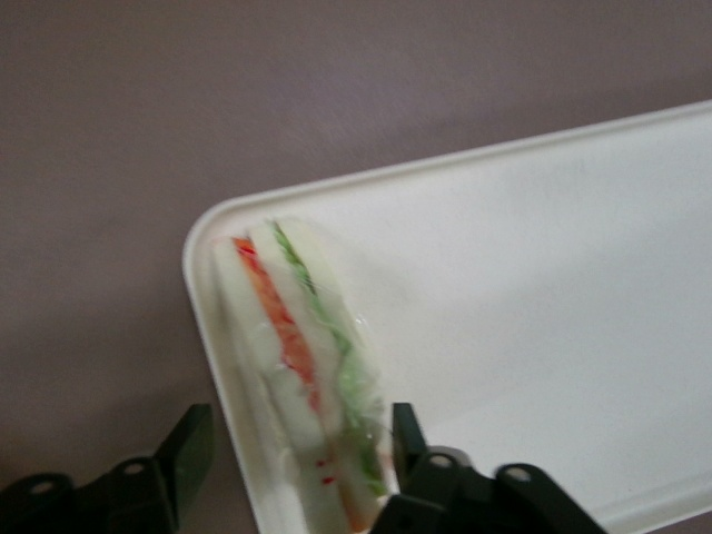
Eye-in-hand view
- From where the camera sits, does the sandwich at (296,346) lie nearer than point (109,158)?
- yes
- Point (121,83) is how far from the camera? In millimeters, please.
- Its depth is about 211 mm.
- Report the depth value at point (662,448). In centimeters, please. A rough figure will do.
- Roughly 29 cm.
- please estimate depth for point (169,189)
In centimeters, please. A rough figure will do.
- That's 22 cm.
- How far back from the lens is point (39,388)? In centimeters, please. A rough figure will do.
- 22 cm or so.
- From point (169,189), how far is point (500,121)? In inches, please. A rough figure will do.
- About 7 in.
